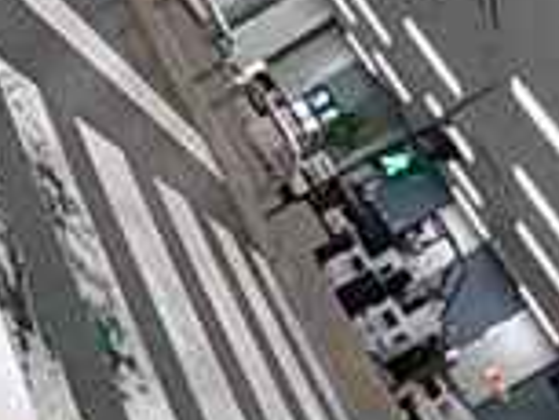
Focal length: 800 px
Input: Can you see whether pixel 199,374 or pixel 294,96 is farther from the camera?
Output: Pixel 294,96 is further.
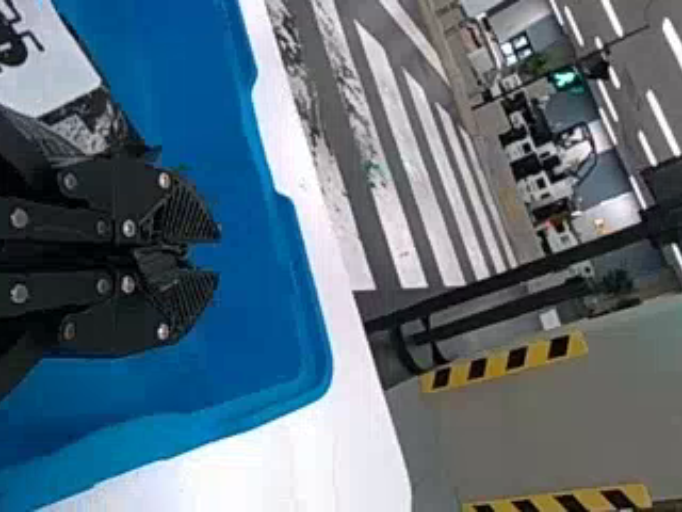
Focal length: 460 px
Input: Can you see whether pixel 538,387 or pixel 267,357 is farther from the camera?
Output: Pixel 538,387 is further.
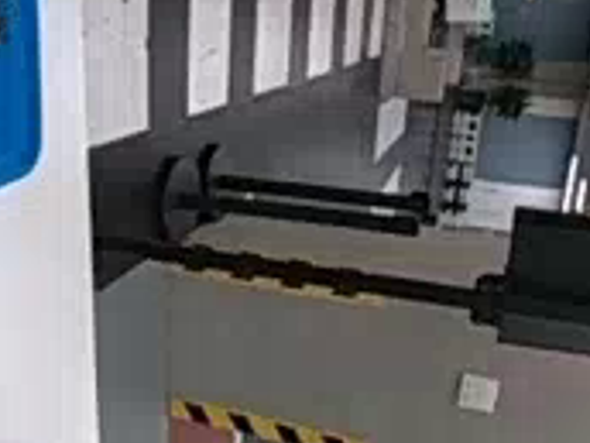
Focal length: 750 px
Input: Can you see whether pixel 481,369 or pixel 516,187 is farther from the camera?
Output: Pixel 516,187 is further.
